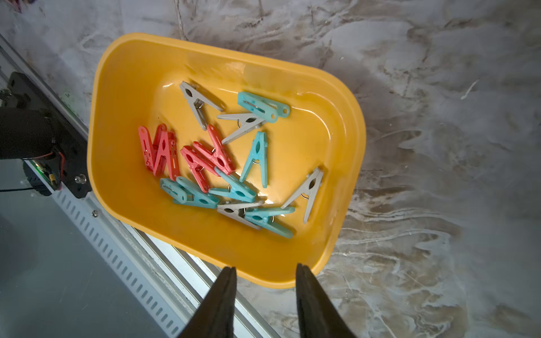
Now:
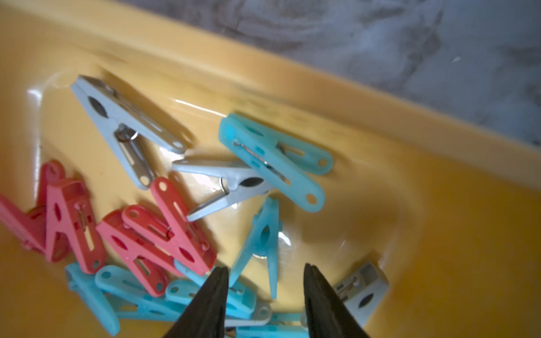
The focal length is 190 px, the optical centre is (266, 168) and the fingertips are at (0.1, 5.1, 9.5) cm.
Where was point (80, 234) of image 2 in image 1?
[171, 157]
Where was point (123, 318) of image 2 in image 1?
[186, 204]
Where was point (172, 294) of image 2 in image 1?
[212, 189]
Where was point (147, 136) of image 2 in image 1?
[208, 104]
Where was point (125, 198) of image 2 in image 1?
[192, 140]
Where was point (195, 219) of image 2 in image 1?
[225, 142]
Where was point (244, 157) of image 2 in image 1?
[248, 107]
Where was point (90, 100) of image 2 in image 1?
[186, 90]
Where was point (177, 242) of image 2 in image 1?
[216, 154]
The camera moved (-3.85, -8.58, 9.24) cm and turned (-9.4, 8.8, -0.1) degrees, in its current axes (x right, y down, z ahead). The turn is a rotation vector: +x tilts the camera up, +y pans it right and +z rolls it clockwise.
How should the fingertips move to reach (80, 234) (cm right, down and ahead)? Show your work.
In image 1: (171, 157)
Lens distortion: small
Corrected for the turn = (171, 157) rotated by (9.4, -8.8, 0.1) degrees = (128, 122)
Shift in y = 122 - 234 = -112 px
Pixels from centre = 122 - 168 = -46 px
Depth = (focal length * move down - pixels from centre * move ahead) / shift = (190 * (-8.58) - (-46) * 9.24) / (-112) = (-1630.2 - (-425.04)) / (-112) = -1205.16 / (-112) = 10.8 cm
Right of the camera: about -10.6 cm
Down from the camera: about 3.5 cm
From the fingertips = (right, down, depth) - fingertips = (-10.6, 3.5, 10.8) - (0.1, 5.1, 9.5) = (-10.7, -1.6, 1.3) cm
If I closed now, would that point be between the fingertips? no
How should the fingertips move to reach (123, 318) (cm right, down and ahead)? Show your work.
In image 1: (186, 204)
Lens distortion: small
Corrected for the turn = (186, 204) rotated by (9.4, -8.8, 0.1) degrees = (151, 174)
Shift in y = 174 - 318 = -144 px
Pixels from centre = 174 - 168 = 6 px
Depth = (focal length * move down - pixels from centre * move ahead) / shift = (190 * (-8.58) - 6 * 9.24) / (-144) = (-1630.2 - 55.44) / (-144) = -1685.64 / (-144) = 11.7 cm
Right of the camera: about -8.8 cm
Down from the camera: about 8.6 cm
From the fingertips = (right, down, depth) - fingertips = (-8.8, 8.6, 11.7) - (0.1, 5.1, 9.5) = (-8.9, 3.5, 2.2) cm
If I closed now, would that point be between the fingertips? no
